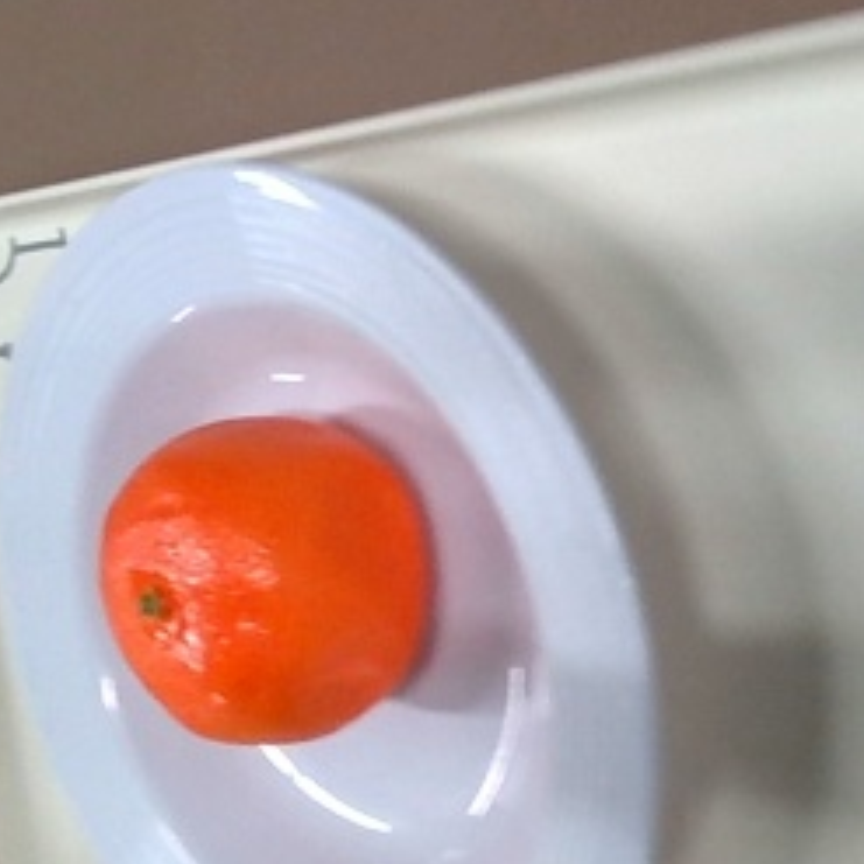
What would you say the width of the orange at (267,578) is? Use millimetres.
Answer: roughly 74 mm
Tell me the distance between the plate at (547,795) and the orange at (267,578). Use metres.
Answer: roughly 0.081 m
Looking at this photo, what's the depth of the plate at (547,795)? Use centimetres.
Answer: roughly 31.0 cm
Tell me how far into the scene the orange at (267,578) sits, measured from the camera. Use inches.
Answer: roughly 11.2 in
